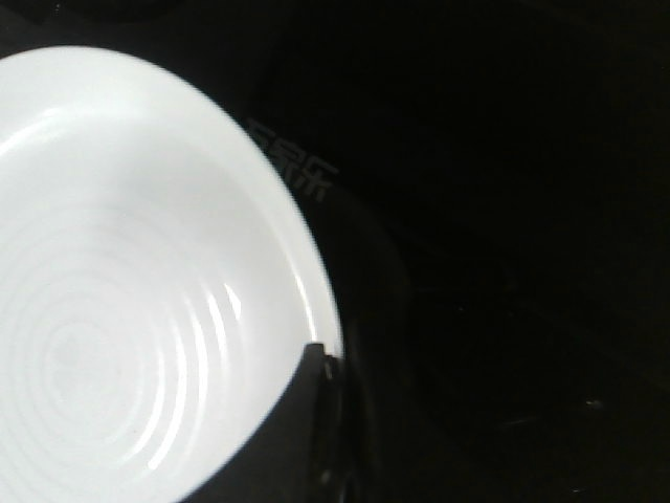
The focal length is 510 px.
Judging by eye, pixel 218,264 is 138 millimeters from the camera.
Judging by eye, pixel 141,235 is 142 millimeters from the camera.
From the lens, pixel 281,235 is about 129 millimeters away.
Of pixel 97,358 and pixel 545,440, the one sitting further away is pixel 545,440.
Relative to the camera, pixel 264,161 sits at a depth of 130 millimeters.
